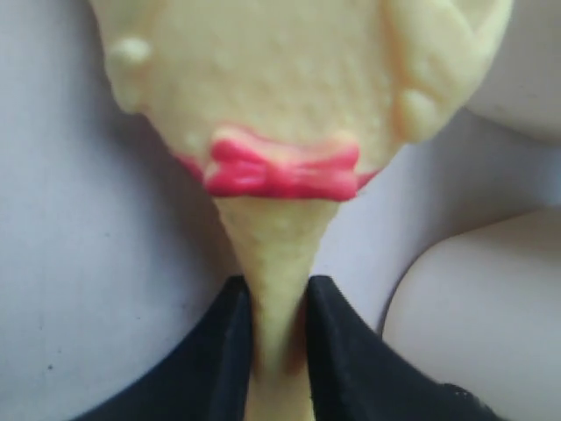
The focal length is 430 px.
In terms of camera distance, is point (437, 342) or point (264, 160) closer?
point (264, 160)

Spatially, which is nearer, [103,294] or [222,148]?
[222,148]

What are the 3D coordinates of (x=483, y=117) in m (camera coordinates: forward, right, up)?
(0.217, 0.102, 0.038)

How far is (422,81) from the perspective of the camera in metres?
0.076

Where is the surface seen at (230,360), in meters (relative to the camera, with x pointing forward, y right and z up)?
(0.078, -0.009, -0.030)

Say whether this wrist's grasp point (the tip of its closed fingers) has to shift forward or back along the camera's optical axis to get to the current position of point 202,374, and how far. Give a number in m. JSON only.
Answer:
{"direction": "back", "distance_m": 0.048}

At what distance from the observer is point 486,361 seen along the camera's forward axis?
16.6 centimetres

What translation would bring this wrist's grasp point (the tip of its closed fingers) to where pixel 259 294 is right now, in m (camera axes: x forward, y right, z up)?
(-0.018, -0.004, 0.008)

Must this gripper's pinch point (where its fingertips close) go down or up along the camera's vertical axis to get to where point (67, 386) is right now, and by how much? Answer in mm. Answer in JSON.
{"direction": "down", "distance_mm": 18}

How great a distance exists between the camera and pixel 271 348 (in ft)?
0.354

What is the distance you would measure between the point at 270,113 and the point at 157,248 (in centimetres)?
6.2

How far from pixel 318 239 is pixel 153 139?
0.051 meters

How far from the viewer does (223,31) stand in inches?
2.81

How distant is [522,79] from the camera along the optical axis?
15.9cm

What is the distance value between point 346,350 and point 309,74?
0.050m

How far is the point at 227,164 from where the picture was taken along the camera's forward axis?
0.079m

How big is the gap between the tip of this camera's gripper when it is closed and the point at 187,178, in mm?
44

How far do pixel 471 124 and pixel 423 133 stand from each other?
0.516 ft

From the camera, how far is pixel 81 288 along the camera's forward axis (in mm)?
110

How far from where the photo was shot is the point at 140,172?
11.4cm

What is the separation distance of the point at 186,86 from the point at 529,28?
0.422 feet

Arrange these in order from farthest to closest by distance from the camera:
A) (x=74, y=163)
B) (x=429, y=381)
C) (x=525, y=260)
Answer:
(x=525, y=260)
(x=74, y=163)
(x=429, y=381)

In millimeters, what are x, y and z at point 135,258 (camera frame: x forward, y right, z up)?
(118, -39, -18)

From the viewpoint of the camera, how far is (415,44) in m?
0.073

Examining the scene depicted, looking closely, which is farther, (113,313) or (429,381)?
(113,313)

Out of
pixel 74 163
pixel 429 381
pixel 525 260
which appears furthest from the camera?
pixel 525 260

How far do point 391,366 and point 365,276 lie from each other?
117 millimetres
